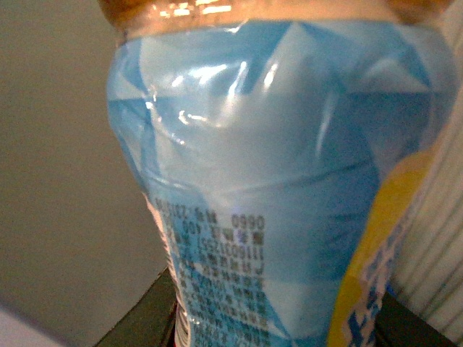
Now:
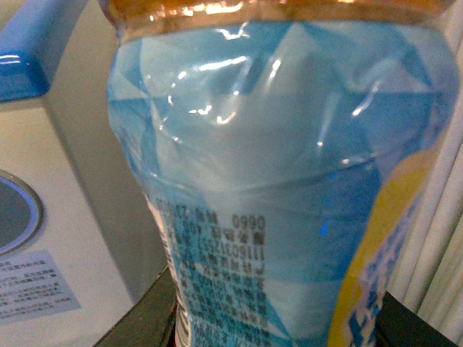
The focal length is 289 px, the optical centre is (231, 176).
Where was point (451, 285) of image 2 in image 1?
out of view
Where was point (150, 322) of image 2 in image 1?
on the gripper
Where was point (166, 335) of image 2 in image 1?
on the gripper
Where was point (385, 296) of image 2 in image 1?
on the gripper
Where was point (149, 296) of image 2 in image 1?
on the gripper
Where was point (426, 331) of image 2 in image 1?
on the gripper
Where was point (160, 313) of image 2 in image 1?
on the gripper
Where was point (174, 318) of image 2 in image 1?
on the gripper
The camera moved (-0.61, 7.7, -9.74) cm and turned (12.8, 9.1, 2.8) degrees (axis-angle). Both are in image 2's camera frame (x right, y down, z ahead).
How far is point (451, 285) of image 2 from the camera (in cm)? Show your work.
Match in image 1: out of view, so can't triangulate
Depth ≈ 35.5 cm
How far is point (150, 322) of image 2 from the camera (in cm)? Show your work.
Match in image 1: it moves with the camera, so can't triangulate
Depth ≈ 6.3 cm
